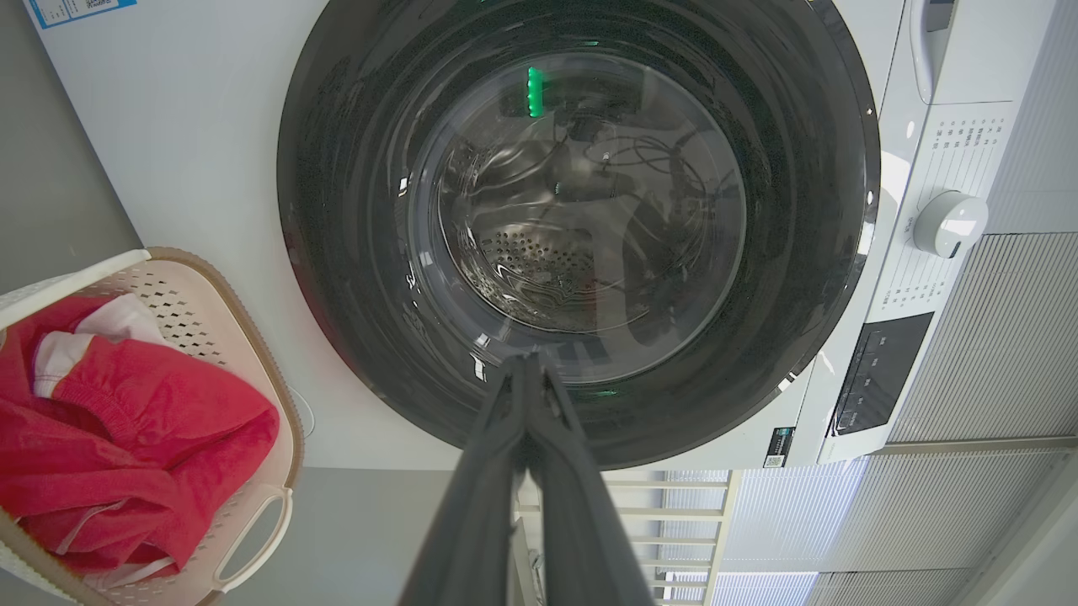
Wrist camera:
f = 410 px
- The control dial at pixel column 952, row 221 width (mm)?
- ~49 millimeters.
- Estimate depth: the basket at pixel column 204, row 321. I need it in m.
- ~0.382 meters.
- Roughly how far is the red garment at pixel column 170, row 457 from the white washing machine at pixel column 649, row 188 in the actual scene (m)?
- ~0.485 meters.
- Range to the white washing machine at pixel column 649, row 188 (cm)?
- ~34.4 centimeters.
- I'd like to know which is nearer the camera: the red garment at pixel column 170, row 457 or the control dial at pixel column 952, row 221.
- The control dial.
